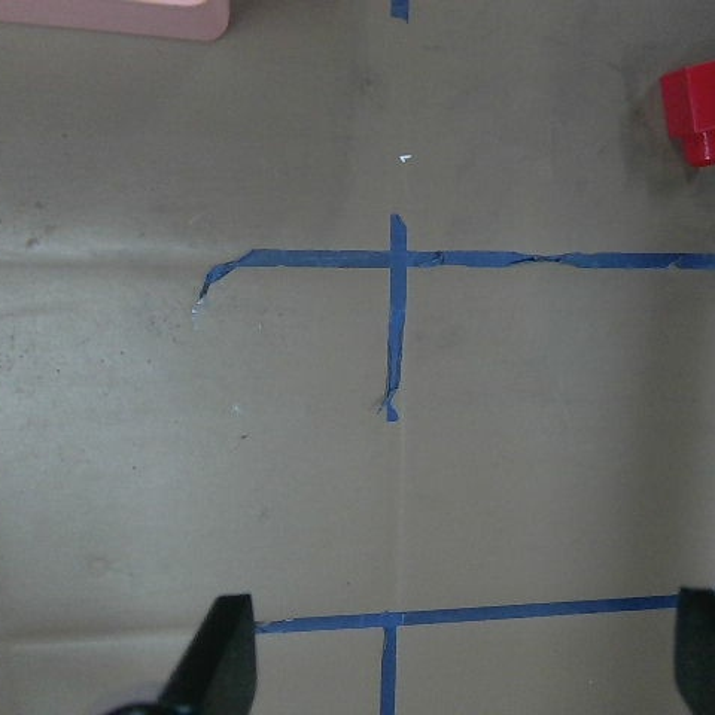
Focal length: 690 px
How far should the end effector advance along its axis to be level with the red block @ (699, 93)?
250 millimeters

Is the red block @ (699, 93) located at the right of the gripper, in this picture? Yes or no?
yes

